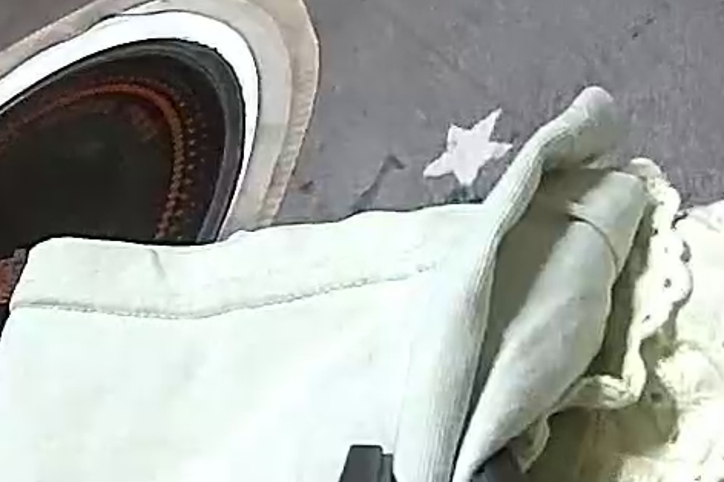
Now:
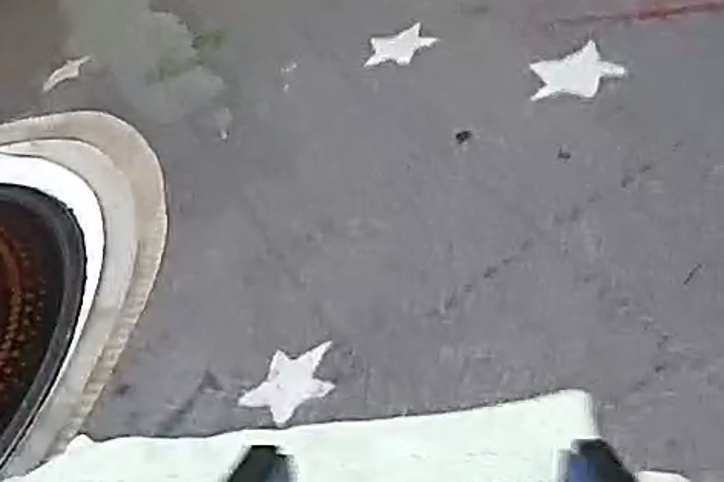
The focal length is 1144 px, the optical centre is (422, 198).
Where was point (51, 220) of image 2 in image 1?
[197, 61]
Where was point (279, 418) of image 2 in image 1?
[466, 181]
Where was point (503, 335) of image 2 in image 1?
[660, 77]
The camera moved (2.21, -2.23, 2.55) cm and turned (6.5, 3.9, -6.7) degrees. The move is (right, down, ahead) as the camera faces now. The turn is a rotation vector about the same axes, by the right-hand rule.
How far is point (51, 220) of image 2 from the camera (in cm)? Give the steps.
Match in image 1: (197, 61)
Lens distortion: too large to triangulate
Depth by eye ≈ 38.5 cm
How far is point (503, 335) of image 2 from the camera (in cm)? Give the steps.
Match in image 1: (660, 77)
Lens distortion: small
With the camera's turn undone = (660, 77) rotated by (-6.5, -3.9, 6.7) degrees = (584, 231)
Shift in y = 231 - 335 = -104 px
Pixels from centre = 231 - 198 = 33 px
Depth = (focal length × move down - pixels from centre × move ahead) / shift = (1144 × (-2.23) - 33 × 2.55) / (-104) = (-2551.12 - 84.15) / (-104) = -2635.27 / (-104) = 25.3 cm
